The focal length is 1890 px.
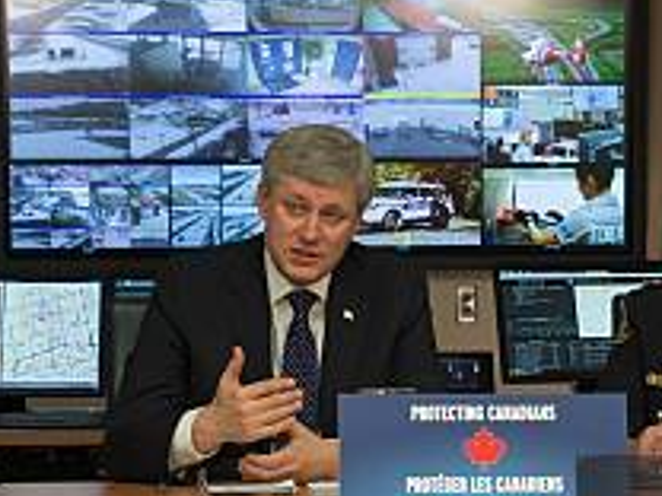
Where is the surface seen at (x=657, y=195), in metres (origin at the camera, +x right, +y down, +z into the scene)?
(1.04, -0.17, 6.03)

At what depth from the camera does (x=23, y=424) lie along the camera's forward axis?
4.94 m

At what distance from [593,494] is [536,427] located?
110cm

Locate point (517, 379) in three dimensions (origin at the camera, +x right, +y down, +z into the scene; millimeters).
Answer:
(500, 354, 5051)

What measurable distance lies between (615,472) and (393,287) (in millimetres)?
2062

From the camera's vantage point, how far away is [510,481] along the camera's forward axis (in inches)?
98.9

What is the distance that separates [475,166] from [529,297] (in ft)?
2.97

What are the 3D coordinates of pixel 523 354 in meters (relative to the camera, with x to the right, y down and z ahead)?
(0.51, 0.28, 5.00)

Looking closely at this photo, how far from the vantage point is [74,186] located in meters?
5.82

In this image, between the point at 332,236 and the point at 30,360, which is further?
the point at 30,360

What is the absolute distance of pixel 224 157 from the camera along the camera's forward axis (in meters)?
5.84

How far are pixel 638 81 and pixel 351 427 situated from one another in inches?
137

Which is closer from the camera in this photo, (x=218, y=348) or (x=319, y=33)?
(x=218, y=348)

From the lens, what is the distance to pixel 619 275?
502cm

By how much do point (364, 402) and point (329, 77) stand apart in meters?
3.35

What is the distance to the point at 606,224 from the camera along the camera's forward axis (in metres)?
5.86

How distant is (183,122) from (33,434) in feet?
4.42

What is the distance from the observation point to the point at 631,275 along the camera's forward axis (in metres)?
5.02

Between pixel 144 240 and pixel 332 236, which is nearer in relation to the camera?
pixel 332 236

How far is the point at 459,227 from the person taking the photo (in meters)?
5.85

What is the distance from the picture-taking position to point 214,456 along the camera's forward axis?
323cm
